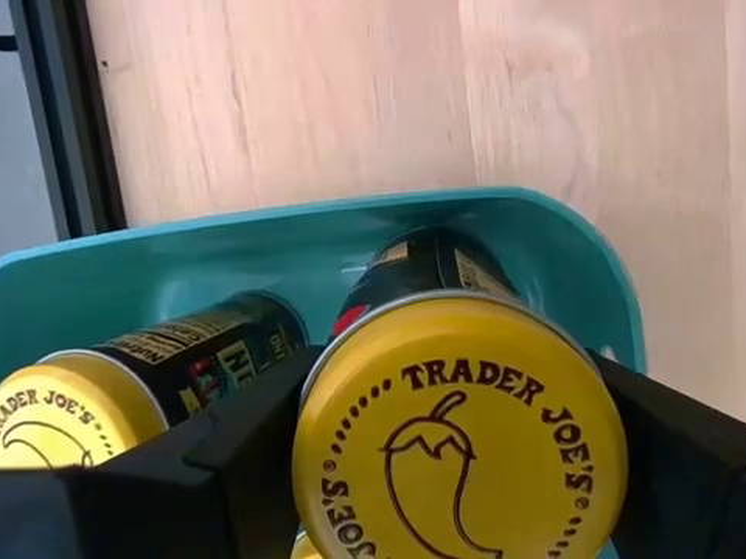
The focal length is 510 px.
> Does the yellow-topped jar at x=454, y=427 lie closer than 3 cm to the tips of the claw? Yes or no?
no
